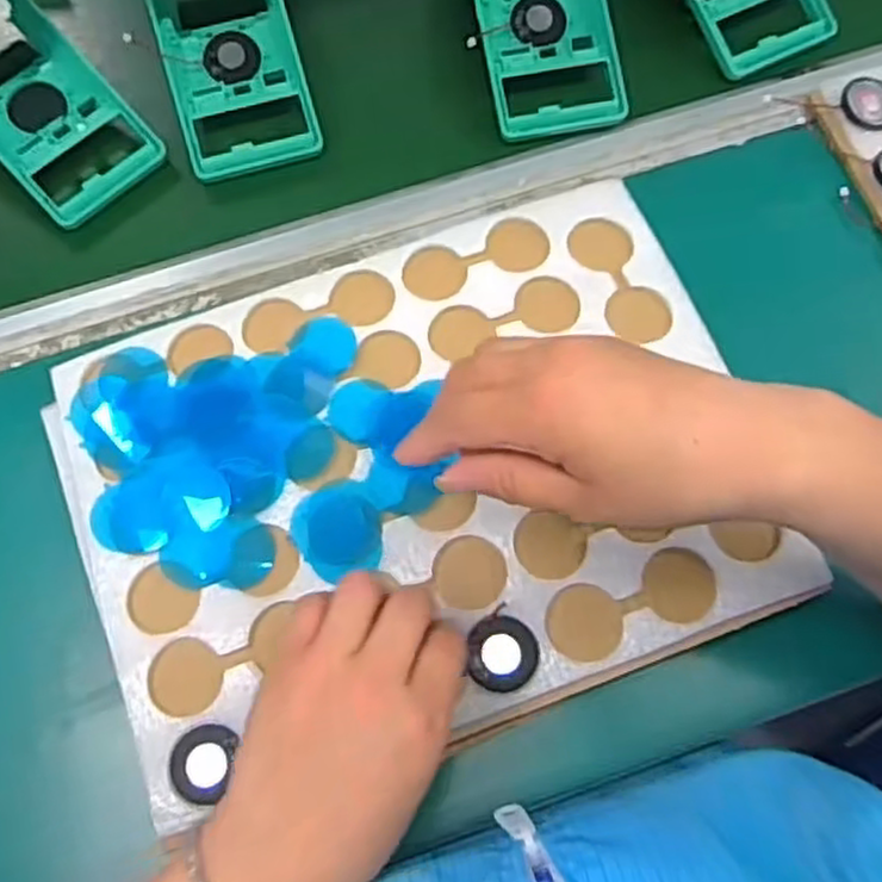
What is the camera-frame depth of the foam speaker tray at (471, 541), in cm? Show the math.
Edge pixels: (88, 581), (728, 369)
True size parallel to the image plane ~ 33.1 cm
Size in pixels = sqrt((728 - 88)**2 + (581 - 369)**2) = 674 px
Focal length ~ 850 px
Depth = focal length * true size / size in pixels = 850 * 33.1 / 674 = 41.7 cm
